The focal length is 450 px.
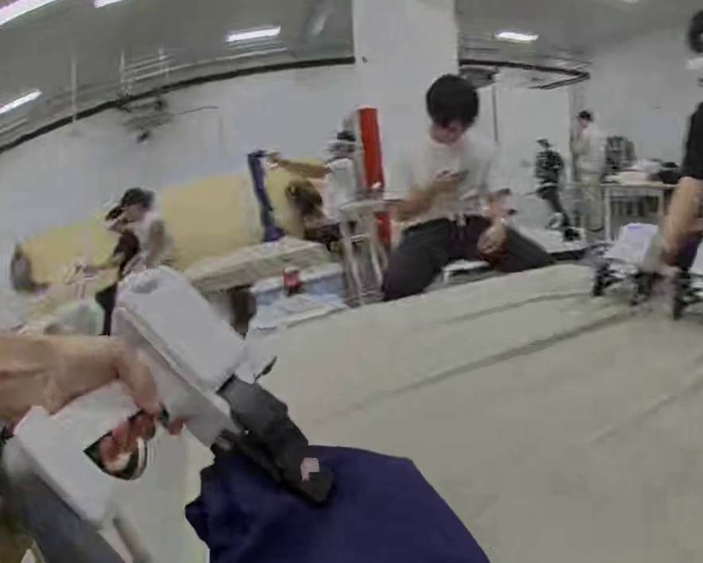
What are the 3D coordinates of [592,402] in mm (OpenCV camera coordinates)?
(291, 143, 482)

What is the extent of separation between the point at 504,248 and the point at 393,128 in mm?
3400

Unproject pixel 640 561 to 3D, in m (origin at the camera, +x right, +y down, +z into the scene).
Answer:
(0.201, 0.202, 0.234)

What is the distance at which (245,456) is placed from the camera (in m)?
0.37

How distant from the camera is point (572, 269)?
1.29 metres

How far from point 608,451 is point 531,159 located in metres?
4.24

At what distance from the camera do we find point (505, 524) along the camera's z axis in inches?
12.72

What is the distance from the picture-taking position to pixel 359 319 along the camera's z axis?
3.678 feet

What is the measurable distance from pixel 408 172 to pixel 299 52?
8380mm

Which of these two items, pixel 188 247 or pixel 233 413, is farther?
pixel 188 247

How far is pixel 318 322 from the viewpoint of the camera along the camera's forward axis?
117.5 centimetres

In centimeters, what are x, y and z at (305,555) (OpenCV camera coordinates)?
(-5.0, 20.9, 32.0)

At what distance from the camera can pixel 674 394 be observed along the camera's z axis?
0.45 metres

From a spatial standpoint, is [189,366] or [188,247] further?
[188,247]

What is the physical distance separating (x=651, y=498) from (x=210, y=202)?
543.4cm

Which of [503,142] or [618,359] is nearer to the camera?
[618,359]

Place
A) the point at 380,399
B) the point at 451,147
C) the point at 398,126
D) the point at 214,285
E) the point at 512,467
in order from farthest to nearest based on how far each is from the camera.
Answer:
the point at 398,126 > the point at 214,285 > the point at 451,147 > the point at 380,399 > the point at 512,467

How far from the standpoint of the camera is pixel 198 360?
35.4 centimetres

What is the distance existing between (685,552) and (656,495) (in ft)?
0.25

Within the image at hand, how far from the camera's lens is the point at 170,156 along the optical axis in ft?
28.12

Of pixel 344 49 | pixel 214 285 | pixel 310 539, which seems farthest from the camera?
pixel 344 49

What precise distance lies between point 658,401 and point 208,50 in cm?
998.1

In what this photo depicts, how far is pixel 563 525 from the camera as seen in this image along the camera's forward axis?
300mm
